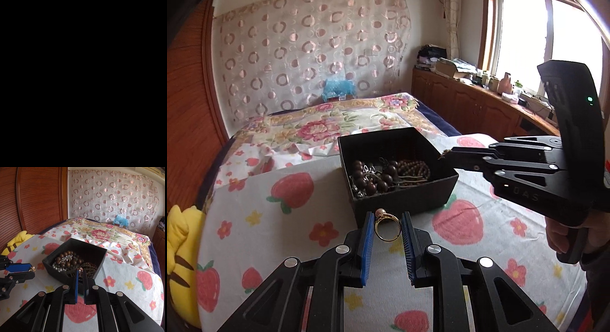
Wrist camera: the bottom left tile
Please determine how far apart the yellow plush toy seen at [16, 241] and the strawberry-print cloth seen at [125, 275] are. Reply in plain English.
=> I'd say 738 mm.
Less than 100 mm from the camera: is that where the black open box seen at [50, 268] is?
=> No
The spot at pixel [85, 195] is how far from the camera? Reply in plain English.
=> Depth: 1682 mm.
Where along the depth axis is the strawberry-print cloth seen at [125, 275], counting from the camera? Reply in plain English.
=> Looks like 210 mm.
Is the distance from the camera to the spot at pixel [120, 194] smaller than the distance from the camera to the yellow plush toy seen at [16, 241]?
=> No
